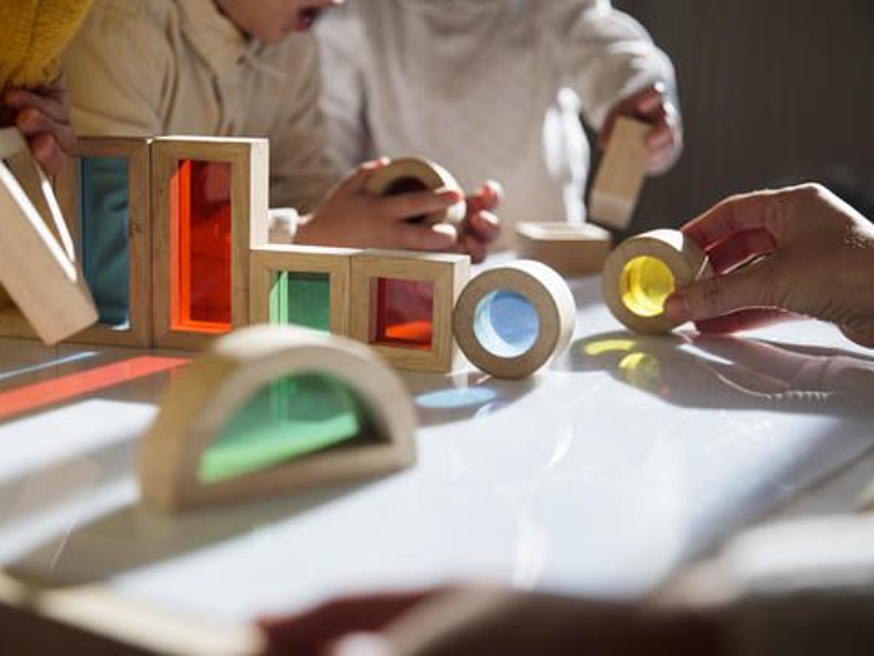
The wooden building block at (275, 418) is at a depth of 82.7 centimetres.
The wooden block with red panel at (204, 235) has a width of 7.5 centimetres.
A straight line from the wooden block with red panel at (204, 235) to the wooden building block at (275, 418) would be 28.9 centimetres long.
